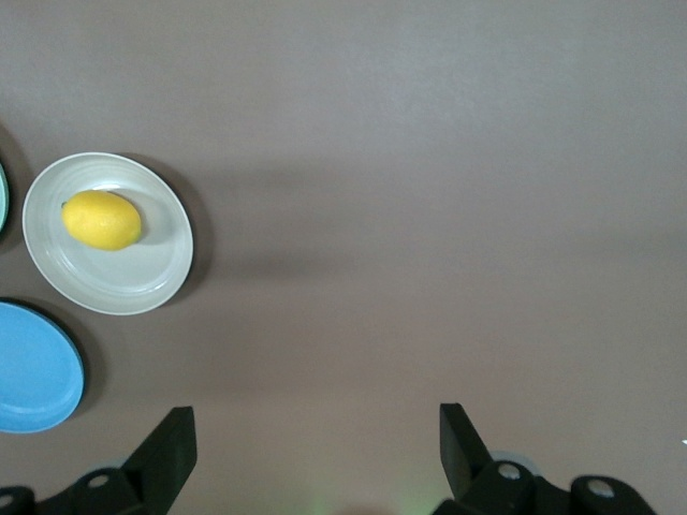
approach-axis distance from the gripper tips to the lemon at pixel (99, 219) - 28.2cm
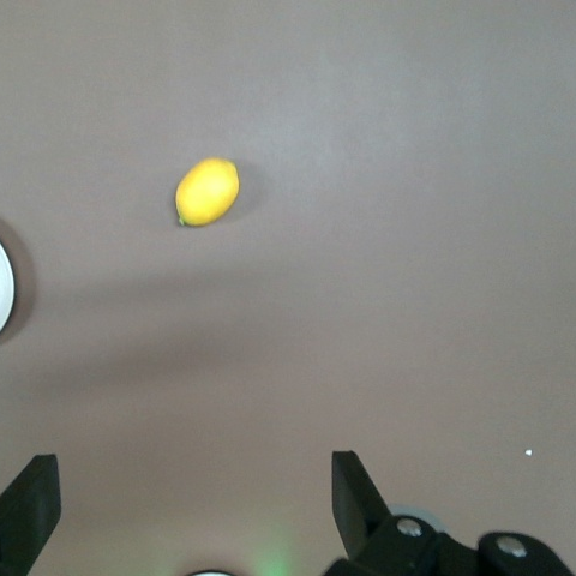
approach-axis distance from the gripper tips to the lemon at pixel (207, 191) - 37.9cm
